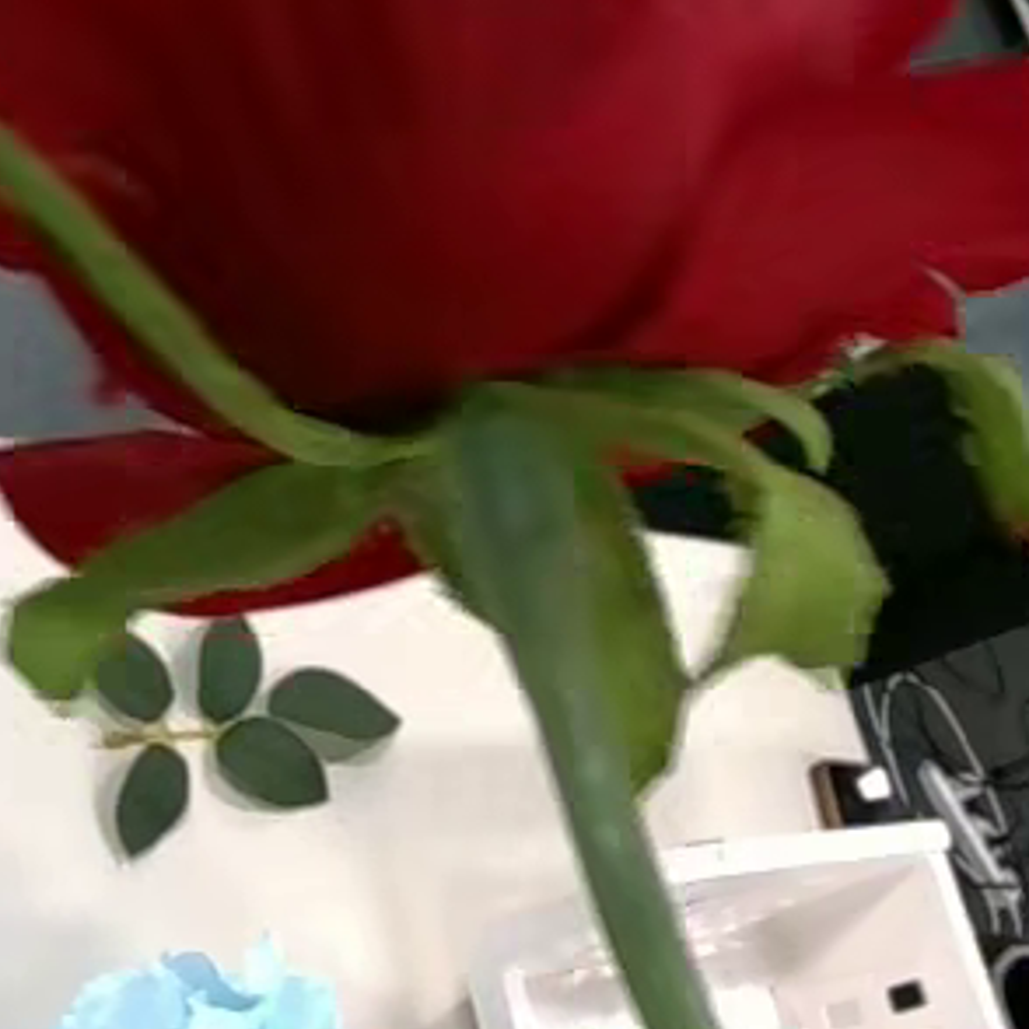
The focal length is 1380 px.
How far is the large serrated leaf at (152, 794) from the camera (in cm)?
52.1
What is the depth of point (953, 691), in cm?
280.9
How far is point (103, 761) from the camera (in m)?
0.520
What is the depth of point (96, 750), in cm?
51.9
